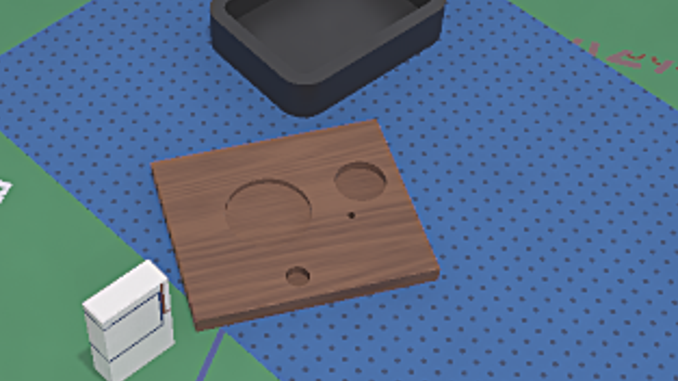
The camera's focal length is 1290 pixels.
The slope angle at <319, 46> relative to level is 0°.
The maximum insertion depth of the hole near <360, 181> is 0.6 cm.
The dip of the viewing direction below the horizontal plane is 50°.
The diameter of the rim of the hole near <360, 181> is 2.7 cm.
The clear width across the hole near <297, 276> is 1.2 cm.
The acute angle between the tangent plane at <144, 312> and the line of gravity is 0°.
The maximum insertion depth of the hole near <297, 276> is 0.6 cm.
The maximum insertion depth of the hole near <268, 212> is 0.4 cm.
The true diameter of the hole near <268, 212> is 4.5 cm.
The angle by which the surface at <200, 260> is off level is 0°.
